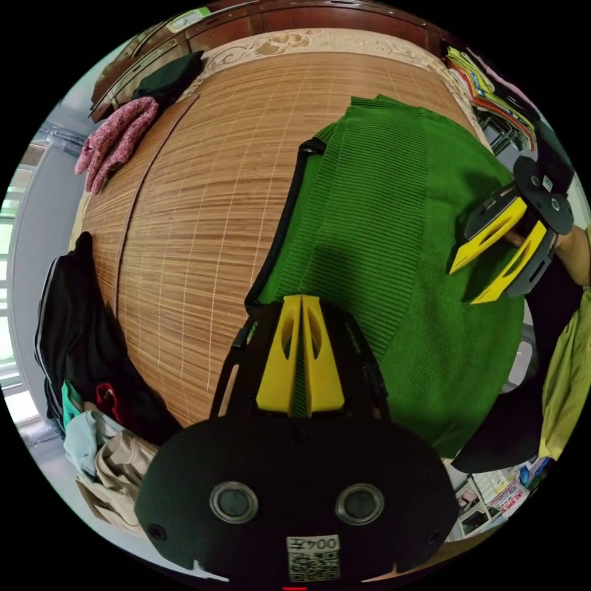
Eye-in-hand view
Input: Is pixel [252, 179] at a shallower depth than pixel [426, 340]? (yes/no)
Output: no
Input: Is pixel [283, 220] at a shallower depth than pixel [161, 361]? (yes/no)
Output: yes
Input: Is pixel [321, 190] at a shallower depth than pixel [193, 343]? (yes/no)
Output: yes
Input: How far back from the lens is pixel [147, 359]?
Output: roughly 34cm
